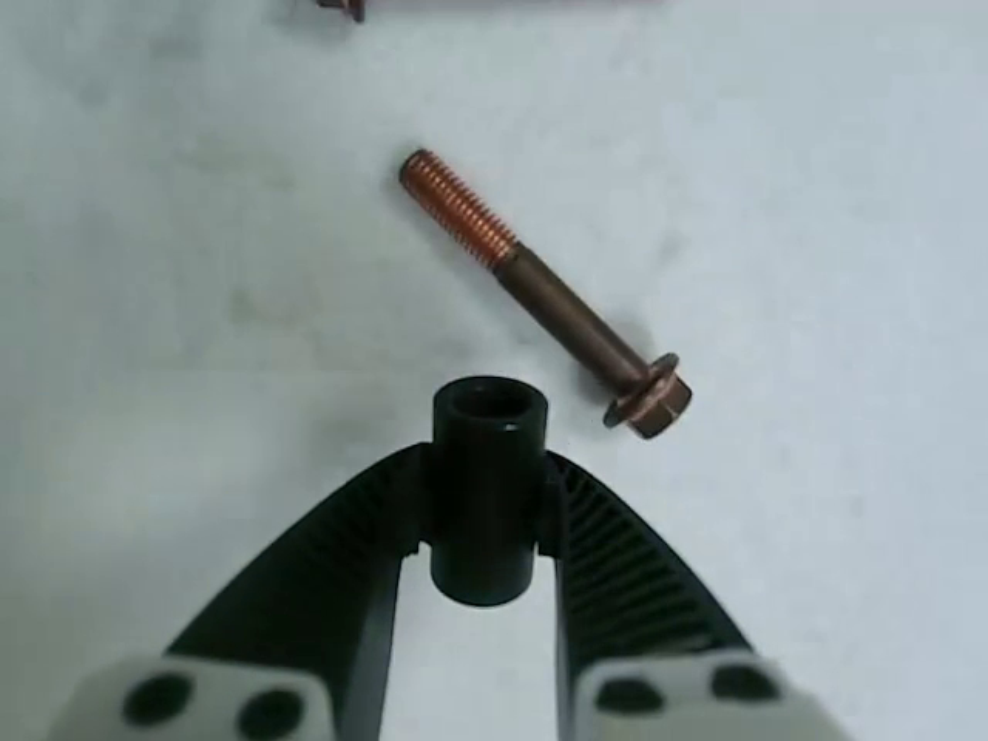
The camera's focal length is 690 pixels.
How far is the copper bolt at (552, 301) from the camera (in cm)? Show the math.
Physical span ≈ 7.4 cm
Edges: (409, 158), (672, 421)
Span in pixels = sqrt((672 - 409)^2 + (421 - 158)^2) = 372 px
Depth = focal length * physical span / span in pixels = 690 * 7.4 / 372 = 13.7 cm
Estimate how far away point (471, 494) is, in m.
0.12
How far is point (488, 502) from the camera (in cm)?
12.0
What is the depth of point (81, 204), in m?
0.14
